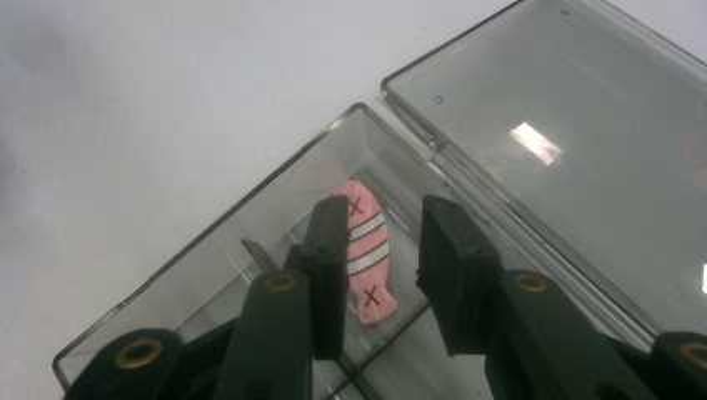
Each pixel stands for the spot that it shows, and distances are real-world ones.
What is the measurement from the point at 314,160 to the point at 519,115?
92 millimetres

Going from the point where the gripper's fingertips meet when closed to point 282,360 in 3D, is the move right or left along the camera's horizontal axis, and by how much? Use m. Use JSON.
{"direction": "left", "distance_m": 0.018}

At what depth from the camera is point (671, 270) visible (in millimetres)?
133

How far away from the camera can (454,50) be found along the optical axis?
0.566ft

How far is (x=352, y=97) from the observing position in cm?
17.3

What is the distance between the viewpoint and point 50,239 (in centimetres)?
16.9

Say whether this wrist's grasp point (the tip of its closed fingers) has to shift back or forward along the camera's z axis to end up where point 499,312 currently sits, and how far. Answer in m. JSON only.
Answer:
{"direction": "back", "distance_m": 0.044}

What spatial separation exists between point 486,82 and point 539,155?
4.1 centimetres

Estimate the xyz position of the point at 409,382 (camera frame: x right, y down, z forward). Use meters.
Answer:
(0.021, 0.067, 0.132)

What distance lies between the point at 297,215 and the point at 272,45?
0.302ft

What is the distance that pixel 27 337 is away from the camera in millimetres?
157

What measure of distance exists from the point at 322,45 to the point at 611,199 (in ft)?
0.481

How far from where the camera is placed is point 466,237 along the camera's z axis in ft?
0.258

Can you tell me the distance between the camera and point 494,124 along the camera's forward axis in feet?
0.512

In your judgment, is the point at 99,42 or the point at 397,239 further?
the point at 99,42

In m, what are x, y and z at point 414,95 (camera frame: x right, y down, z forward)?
(0.028, -0.048, 0.168)

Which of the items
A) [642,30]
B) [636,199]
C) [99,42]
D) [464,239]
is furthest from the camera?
[99,42]

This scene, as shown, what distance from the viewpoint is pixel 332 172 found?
163 mm

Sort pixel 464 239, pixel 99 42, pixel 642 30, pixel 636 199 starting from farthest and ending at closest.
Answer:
pixel 99 42 > pixel 642 30 > pixel 636 199 > pixel 464 239

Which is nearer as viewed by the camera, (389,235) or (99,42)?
(389,235)

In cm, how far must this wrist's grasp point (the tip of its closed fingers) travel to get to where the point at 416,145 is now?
6.4

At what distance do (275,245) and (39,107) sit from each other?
0.507 ft

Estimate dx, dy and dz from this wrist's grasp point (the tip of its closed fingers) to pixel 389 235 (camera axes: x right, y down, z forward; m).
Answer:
(0.006, 0.008, 0.037)

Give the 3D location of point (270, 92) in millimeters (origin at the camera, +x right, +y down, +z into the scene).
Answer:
(-40, -53, 179)

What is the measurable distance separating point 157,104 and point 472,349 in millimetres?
184

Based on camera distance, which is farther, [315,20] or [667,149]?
[315,20]

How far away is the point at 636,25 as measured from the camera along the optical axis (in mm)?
163
